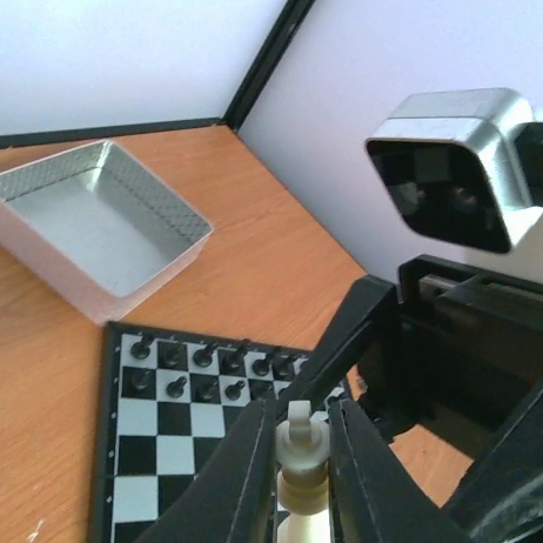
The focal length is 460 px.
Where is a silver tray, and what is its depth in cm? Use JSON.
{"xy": [84, 213], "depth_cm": 51.7}
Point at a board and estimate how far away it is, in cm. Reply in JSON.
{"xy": [167, 413], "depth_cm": 40.4}
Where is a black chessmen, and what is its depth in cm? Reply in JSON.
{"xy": [141, 348], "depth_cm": 42.4}
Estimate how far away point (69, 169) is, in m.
0.528
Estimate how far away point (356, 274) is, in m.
0.744
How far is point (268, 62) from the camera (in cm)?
80.5
